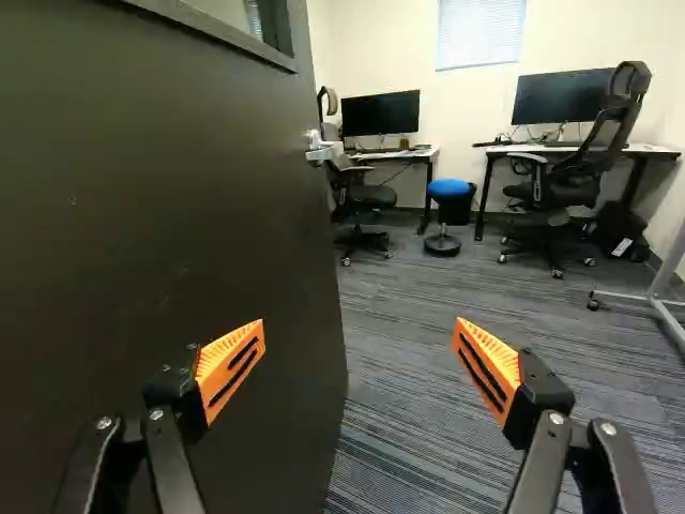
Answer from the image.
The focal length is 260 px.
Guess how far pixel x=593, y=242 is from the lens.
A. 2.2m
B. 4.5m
A
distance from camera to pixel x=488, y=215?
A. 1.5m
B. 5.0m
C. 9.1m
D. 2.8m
D
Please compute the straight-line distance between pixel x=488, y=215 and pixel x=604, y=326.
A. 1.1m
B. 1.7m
B
